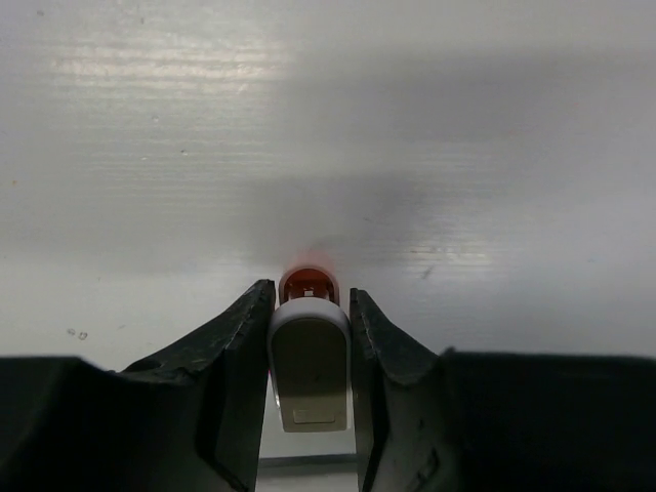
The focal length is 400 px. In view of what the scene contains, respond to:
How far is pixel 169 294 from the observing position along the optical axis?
7.22 inches

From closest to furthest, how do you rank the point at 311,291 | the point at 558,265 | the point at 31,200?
the point at 311,291 < the point at 31,200 < the point at 558,265

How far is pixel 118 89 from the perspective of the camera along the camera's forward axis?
0.152 m

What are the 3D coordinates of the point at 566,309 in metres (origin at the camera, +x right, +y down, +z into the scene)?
(0.120, 0.030, 0.201)

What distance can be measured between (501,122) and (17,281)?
0.722 feet

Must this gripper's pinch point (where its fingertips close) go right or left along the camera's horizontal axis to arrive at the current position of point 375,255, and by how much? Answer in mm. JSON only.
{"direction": "right", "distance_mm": 28}

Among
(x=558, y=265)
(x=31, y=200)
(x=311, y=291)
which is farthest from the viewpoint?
(x=558, y=265)

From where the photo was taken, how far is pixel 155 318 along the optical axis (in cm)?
18.7

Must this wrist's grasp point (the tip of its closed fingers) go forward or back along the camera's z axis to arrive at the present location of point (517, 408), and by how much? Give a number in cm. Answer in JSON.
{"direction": "back", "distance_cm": 11.7}

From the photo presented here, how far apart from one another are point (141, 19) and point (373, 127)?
9.5 cm

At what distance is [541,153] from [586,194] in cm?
3.1

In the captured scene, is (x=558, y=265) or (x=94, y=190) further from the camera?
(x=558, y=265)

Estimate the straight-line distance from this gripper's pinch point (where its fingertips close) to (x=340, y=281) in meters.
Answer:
0.039

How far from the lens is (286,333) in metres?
0.097

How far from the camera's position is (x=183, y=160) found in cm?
16.3

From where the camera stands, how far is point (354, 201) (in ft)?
0.572

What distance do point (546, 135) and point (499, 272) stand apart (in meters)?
0.064

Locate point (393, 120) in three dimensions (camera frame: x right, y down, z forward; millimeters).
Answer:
(26, -53, 163)

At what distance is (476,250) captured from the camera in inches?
7.34

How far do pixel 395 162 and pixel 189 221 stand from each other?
9.1 centimetres

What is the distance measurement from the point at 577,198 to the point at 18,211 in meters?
0.242

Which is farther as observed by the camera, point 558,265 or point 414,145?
point 558,265

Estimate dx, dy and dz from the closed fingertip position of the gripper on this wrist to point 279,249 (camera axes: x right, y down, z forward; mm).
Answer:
(-16, -17, 30)

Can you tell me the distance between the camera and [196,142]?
16.1 cm

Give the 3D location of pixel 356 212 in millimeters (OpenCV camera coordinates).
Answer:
(12, -16, 176)

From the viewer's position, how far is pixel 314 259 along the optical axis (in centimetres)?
18.3
